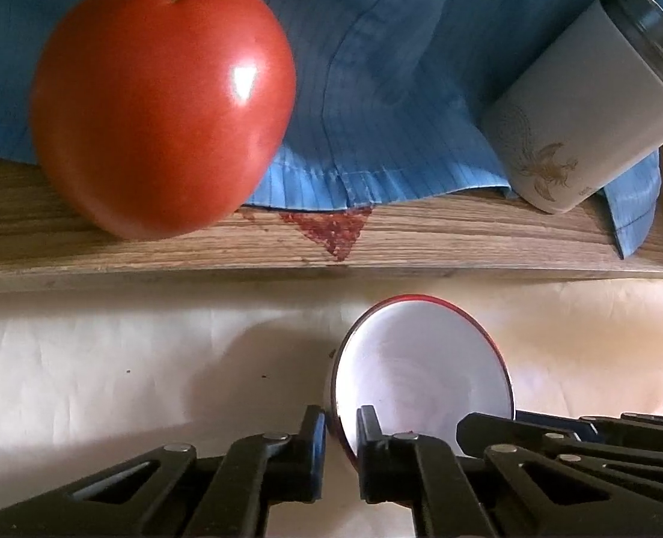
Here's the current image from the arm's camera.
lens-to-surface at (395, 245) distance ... 15.9 cm.
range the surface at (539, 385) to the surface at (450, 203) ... 13.6 cm.
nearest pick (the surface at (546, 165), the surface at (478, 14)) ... The surface at (478, 14).
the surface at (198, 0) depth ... 8.2 cm.
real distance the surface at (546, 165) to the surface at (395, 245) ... 8.3 cm.
